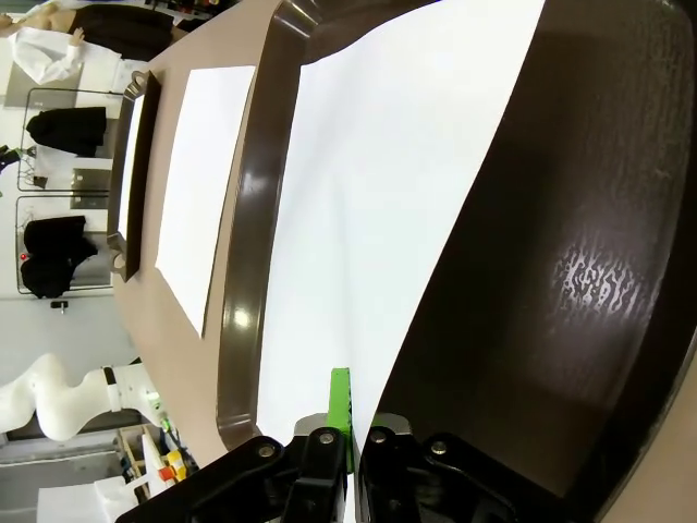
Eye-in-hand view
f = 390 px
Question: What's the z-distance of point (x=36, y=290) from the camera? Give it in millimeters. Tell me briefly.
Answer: From the lens, point (x=36, y=290) is about 3462 millimeters away.

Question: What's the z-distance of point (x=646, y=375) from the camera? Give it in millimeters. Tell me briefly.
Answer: From the lens, point (x=646, y=375) is about 110 millimeters away.

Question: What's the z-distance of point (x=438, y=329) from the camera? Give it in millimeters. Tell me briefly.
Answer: From the lens, point (x=438, y=329) is about 182 millimeters away.

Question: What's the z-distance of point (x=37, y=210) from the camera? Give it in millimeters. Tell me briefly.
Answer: From the lens, point (x=37, y=210) is about 3309 millimeters away.

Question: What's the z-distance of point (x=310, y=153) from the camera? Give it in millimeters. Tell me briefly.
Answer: From the lens, point (x=310, y=153) is about 255 millimeters away.

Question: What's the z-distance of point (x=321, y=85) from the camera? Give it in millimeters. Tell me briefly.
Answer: From the lens, point (x=321, y=85) is about 244 millimeters away.

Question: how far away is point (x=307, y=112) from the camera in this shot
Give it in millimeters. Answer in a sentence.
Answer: From the look of it, point (x=307, y=112) is 256 millimeters from the camera.

